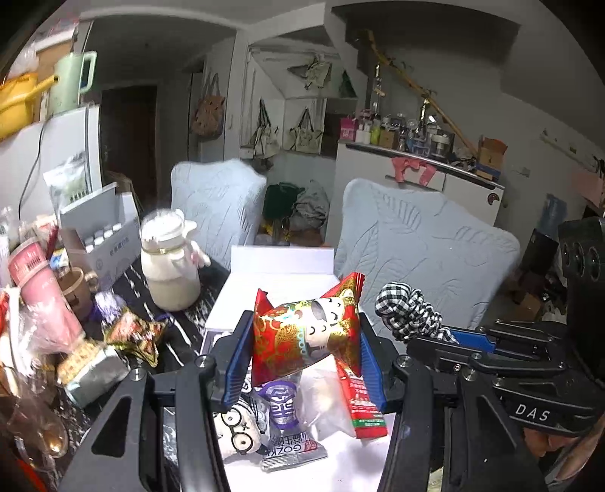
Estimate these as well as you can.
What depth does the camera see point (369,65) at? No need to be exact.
Around 1385 mm.

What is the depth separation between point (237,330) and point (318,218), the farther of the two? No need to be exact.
About 1825 mm further away.

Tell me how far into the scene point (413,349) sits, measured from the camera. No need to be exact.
Its depth is about 129 mm.

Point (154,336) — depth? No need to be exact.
Maybe 267 mm.

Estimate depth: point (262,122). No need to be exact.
Somewhere near 1746 mm.

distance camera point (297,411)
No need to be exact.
Roughly 194 mm from the viewpoint.

